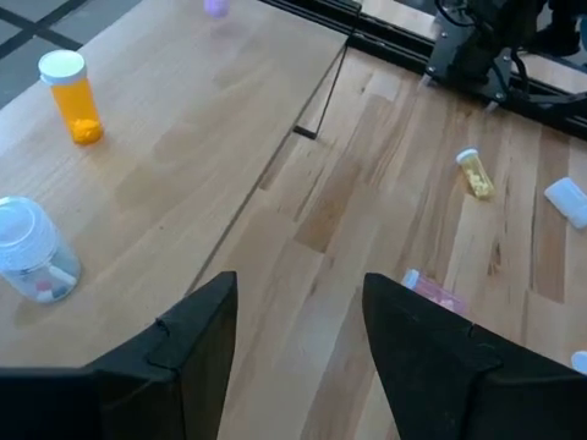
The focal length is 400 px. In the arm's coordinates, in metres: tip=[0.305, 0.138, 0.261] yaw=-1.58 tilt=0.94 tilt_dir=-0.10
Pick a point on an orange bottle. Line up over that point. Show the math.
Orange bottle: pixel (71, 97)
Spot straight below the gripper: (246, 424)
Offset right in the picture ≈ -0.130 m
Offset up in the picture ≈ 0.162 m
Picture right, in the arm's axes = (cos(yaw), sin(yaw)) = (cos(-1.58), sin(-1.58)) = (-0.009, -1.000)
Picture up, in the arm's axes = (-sin(yaw), cos(yaw)) = (1.000, -0.009)
Move = offset right * picture right + offset up * picture up = -0.130 * (-0.009, -1.000) + 0.162 * (1.000, -0.009) = (0.163, 0.129) m
Goal = tip + move = (0.305, 0.138) + (0.163, 0.129) = (0.468, 0.267) m
Length of the move = sqrt(0.163^2 + 0.129^2) = 0.208 m
Lined up before moving (within 0.02 m)? 0.208 >= 0.02, so no
